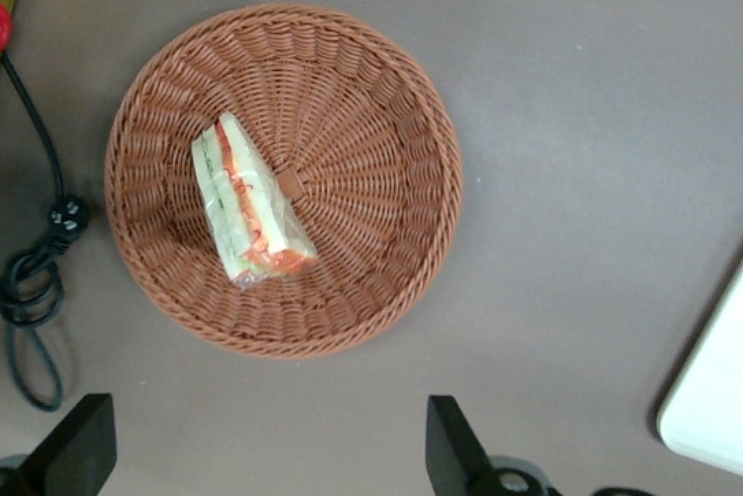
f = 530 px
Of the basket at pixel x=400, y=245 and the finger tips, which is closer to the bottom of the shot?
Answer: the finger tips
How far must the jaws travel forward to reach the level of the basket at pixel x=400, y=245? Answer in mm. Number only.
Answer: 314
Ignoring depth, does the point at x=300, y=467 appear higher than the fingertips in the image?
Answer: no
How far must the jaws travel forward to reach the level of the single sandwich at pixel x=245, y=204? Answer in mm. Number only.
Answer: 237
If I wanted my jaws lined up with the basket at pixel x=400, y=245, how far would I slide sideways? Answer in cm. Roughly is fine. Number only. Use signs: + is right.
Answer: 9
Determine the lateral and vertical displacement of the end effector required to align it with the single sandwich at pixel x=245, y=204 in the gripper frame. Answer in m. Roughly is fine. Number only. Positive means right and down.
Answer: -0.04, -0.03
